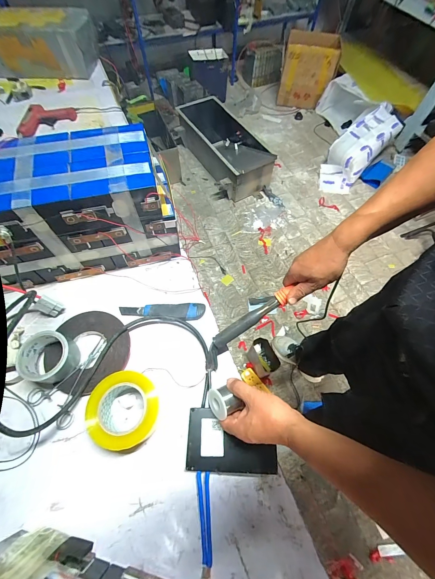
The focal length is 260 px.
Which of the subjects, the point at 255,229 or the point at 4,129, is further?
the point at 255,229

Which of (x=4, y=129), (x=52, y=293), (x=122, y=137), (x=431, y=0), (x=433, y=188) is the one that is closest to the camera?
(x=433, y=188)

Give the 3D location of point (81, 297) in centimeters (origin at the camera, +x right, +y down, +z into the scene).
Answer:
(-32.1, 2.0, 60.6)

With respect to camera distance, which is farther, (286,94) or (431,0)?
(286,94)

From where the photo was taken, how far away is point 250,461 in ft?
1.491

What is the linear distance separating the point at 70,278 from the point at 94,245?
0.129 metres

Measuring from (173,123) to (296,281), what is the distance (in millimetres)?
2228

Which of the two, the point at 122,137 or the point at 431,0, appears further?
the point at 431,0

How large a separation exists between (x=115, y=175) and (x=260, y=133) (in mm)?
2054

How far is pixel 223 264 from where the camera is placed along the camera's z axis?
1539 mm

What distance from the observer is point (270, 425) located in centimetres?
37.4

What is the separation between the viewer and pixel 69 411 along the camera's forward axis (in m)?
0.497

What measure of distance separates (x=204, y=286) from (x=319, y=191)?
3.553 ft

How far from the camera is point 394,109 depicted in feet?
5.840

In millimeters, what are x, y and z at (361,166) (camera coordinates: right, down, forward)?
(916, -784, 1633)

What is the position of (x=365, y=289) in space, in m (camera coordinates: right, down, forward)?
(0.833, 0.001, 1.450)

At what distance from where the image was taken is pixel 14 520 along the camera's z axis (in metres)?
0.432

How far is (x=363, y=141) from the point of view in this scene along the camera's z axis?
166.3cm

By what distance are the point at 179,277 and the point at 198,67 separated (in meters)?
2.431

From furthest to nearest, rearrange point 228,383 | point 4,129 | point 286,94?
1. point 286,94
2. point 4,129
3. point 228,383

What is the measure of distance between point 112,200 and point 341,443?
1.711ft

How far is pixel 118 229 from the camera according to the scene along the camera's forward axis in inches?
20.83

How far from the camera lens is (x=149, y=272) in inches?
25.69
